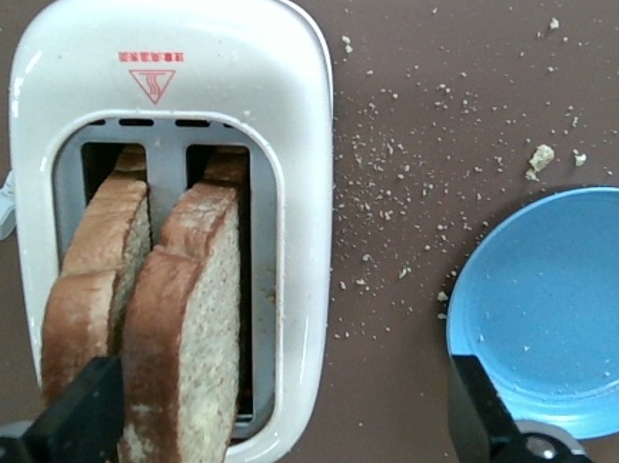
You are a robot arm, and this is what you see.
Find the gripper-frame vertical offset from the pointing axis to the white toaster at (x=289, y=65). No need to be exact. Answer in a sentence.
Shift 9 cm up.
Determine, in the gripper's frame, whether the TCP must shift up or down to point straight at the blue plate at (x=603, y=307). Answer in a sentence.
You'd move down.
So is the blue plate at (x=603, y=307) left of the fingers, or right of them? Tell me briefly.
right
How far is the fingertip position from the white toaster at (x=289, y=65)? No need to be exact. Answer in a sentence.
The gap is 11 cm.
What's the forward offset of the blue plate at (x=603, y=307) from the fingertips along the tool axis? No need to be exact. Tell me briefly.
Still 24 cm.
